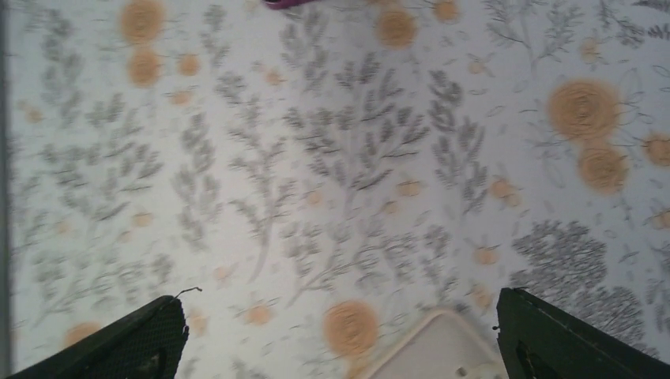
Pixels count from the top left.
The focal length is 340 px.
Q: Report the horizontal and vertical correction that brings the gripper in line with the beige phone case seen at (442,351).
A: 0.068 metres to the right and 0.124 metres down, roughly.
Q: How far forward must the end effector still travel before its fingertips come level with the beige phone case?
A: The beige phone case: 0.091 metres.
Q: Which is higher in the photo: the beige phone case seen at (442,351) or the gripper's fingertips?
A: The gripper's fingertips are higher in the photo.
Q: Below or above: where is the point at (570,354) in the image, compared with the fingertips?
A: The point at (570,354) appears below the fingertips in the image.
